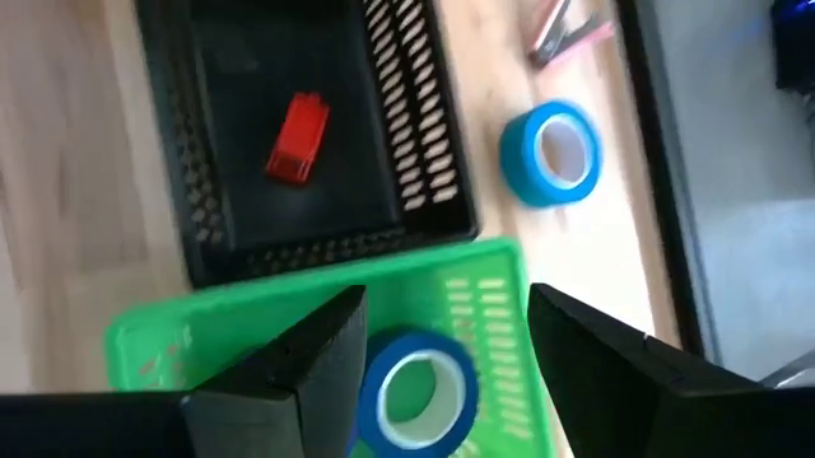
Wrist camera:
[request] How far apart, point to point, are the blue tape roll @ (414,389) and the green bin @ (167,337)? Give it in centimeters.
[reply] 11.7 cm
[request] What's your best estimate of how long the red stapler is? Give it in centimeters.
[reply] 4.3 cm
[request] Does the red stapler have a width larger than 3 cm?
[reply] No
[request] The blue tape roll is how far from the camera? Give it in centimeters.
[reply] 21.1 cm
